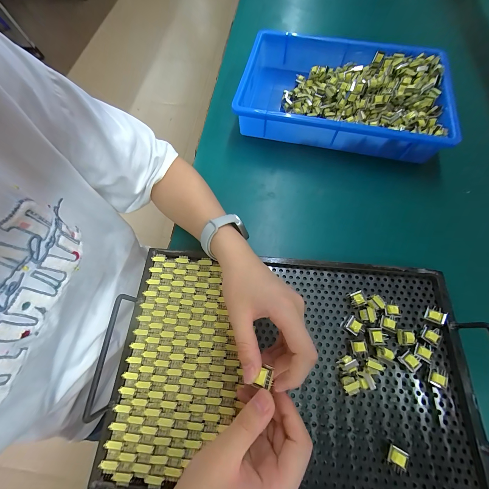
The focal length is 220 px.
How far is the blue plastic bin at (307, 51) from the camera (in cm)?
43.7
